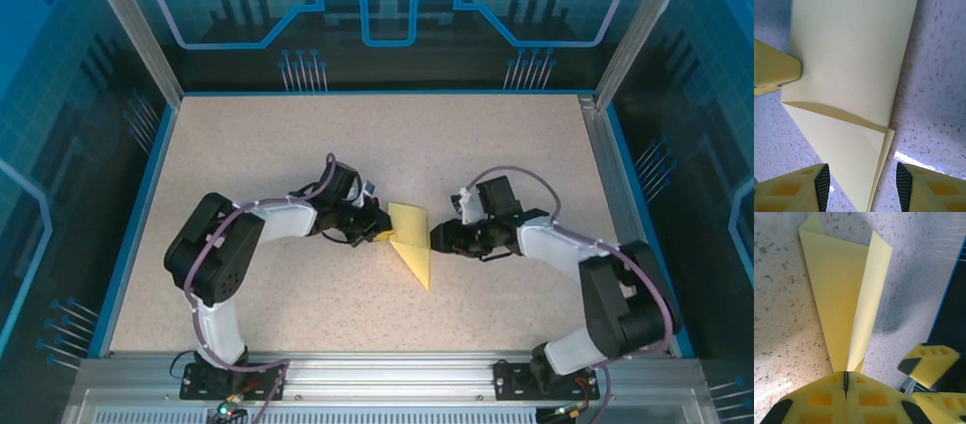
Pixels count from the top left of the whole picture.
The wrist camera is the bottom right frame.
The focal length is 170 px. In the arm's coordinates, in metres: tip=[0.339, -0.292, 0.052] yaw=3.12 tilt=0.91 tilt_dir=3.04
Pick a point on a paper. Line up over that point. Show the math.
Paper: pixel (839, 287)
Spot straight below the gripper: (798, 349)
Offset right in the image ≈ 0.040 m
Offset up in the image ≈ 0.033 m
Image right, in the arm's axes = (cos(yaw), sin(yaw)) = (cos(3.12), sin(3.12)) = (-1.000, 0.022)
Image up, in the arm's axes = (-sin(yaw), cos(yaw)) = (-0.022, -1.000)
Move = offset right × image right + offset up × image up = 0.040 × (-1.000, 0.022) + 0.033 × (-0.022, -1.000) = (-0.041, -0.032) m
Goal = tip + move = (0.339, -0.292) + (-0.041, -0.032) = (0.298, -0.324) m
Length of the move = √((-0.041)² + (-0.032)²) = 0.052 m
Already lined up (within 0.02 m)? 0.052 ≥ 0.02, so no
